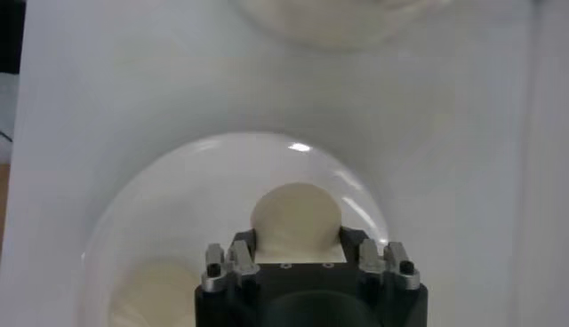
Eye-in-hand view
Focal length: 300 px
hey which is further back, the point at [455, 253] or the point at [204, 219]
The point at [455, 253].

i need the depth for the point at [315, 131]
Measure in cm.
About 36.5 cm.

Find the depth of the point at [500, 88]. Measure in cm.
About 44.6 cm.

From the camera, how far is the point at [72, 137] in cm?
About 29.4 cm.

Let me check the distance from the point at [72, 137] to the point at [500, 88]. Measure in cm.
About 57.0 cm.

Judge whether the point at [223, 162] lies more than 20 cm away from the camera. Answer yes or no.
Yes.

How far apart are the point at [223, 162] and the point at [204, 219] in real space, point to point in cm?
About 6.7 cm.

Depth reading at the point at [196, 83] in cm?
About 32.6 cm.

